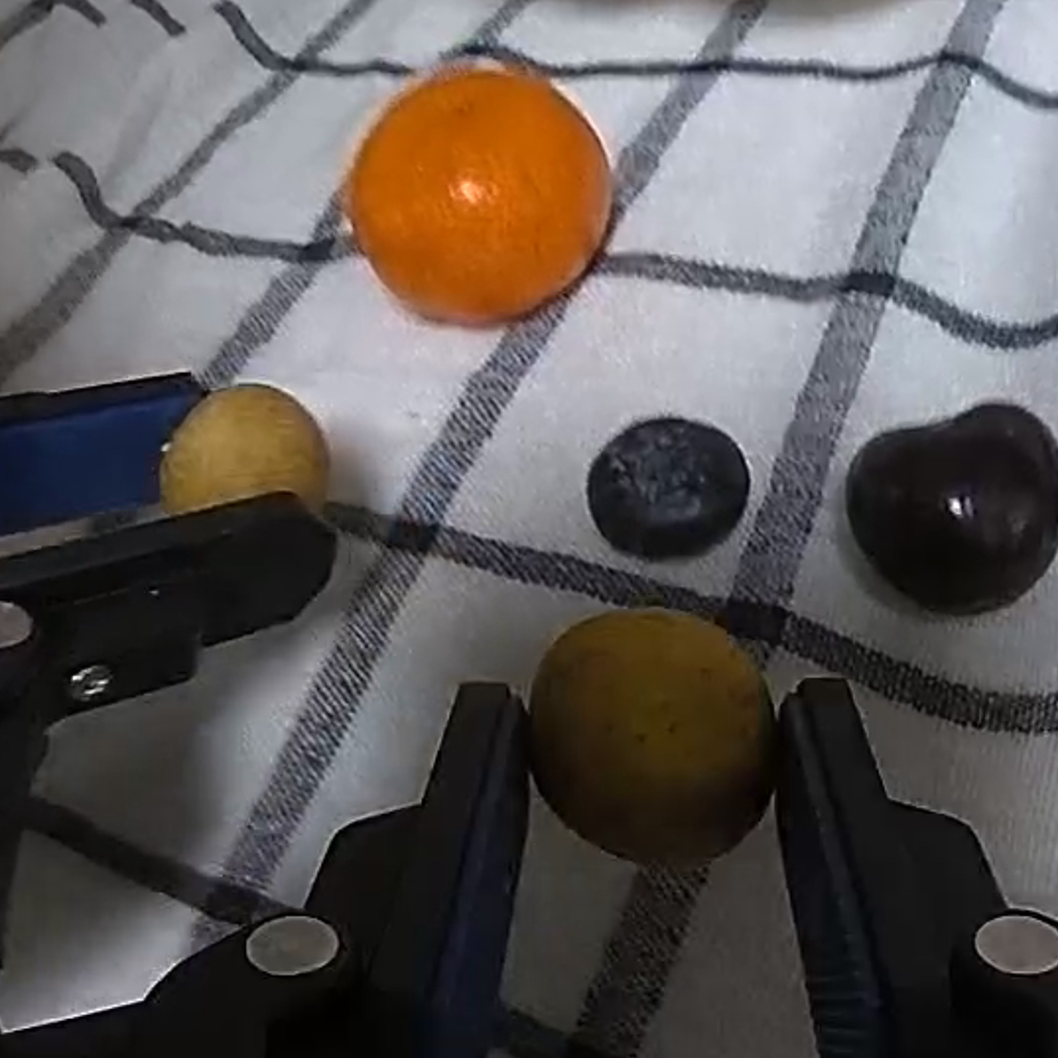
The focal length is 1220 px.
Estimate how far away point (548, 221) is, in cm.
19.4
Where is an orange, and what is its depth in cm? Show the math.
Position in the image: (485, 176)
Endpoints: (375, 273), (583, 116)
Size in pixels = √((583 - 375)² + (273 - 116)²) = 261 px
Real size ≈ 4.3 cm
Depth = focal length × real size / size in pixels = 1220 × 4.3 / 261 = 20.1 cm
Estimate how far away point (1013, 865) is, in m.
0.134
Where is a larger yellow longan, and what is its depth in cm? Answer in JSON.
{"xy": [649, 708], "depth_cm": 11.4}
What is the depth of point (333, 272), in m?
0.224
